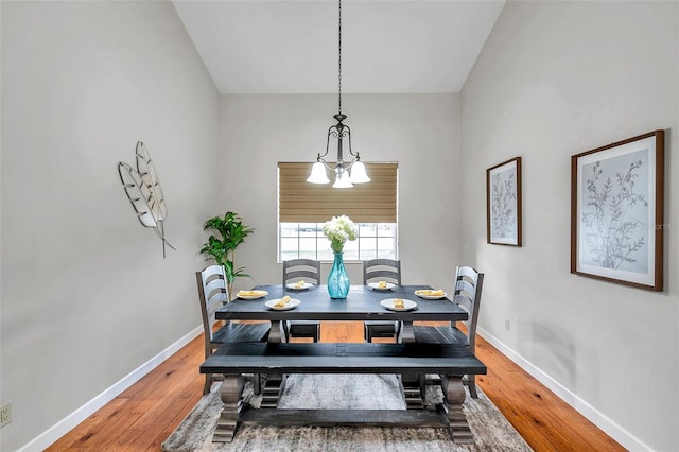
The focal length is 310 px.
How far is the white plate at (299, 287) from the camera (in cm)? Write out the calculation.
Opposite edges: (285, 287), (314, 285)
True span ≈ 25.8 cm
Apparent span = sqrt((314 - 285)^2 + (287 - 285)^2) = 29 px
Depth = focal length * true span / apparent span = 310 * 25.8 / 29 = 275.8 cm
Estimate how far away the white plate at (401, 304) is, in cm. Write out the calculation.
Opposite edges: (380, 304), (417, 304)
True span ≈ 26.2 cm
Apparent span = 417 - 380 = 37 px
Depth = focal length * true span / apparent span = 310 * 26.2 / 37 = 219.5 cm
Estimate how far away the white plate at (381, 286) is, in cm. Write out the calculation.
Opposite edges: (367, 286), (396, 286)
True span ≈ 25.8 cm
Apparent span = 396 - 367 = 29 px
Depth = focal length * true span / apparent span = 310 * 25.8 / 29 = 275.8 cm
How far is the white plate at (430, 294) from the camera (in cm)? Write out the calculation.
Opposite edges: (415, 294), (447, 294)
True span ≈ 25.4 cm
Apparent span = 447 - 415 = 32 px
Depth = focal length * true span / apparent span = 310 * 25.4 / 32 = 246.1 cm
